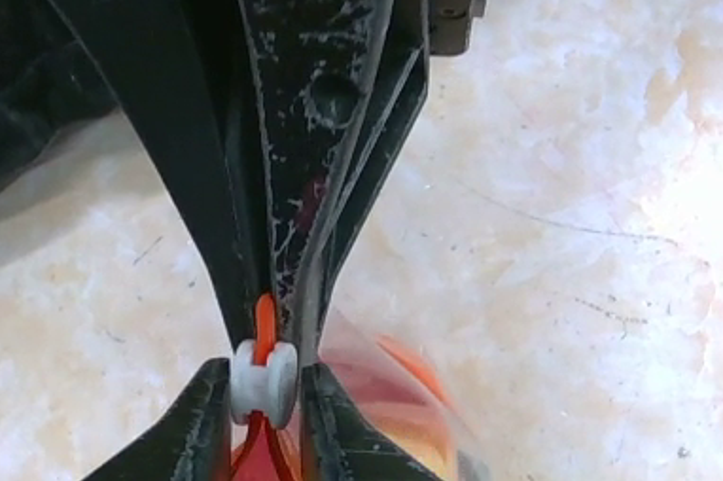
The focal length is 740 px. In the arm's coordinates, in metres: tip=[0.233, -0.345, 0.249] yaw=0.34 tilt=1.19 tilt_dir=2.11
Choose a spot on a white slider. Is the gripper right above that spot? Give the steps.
White slider: pixel (264, 391)
Going straight down, the gripper lands at: (488, 448)
Offset right in the image ≈ 0.008 m (as if seen from straight overhead; perspective puts the point's pixel left of the landing spot)
Offset up in the image ≈ -0.004 m
Image right, in the arm's axes = (cos(yaw), sin(yaw)) = (cos(0.34), sin(0.34)) = (0.943, 0.333)
Image up, in the arm's axes = (-sin(yaw), cos(yaw)) = (-0.333, 0.943)
Move = offset right × image right + offset up × image up = 0.008 × (0.943, 0.333) + (-0.004) × (-0.333, 0.943) = (0.009, -0.001) m
Target = tip + move = (0.233, -0.345) + (0.009, -0.001) = (0.242, -0.346) m
Length of the move = √(0.009² + (-0.001)²) = 0.009 m
Lined up (within 0.02 m)? 0.009 < 0.02, so yes
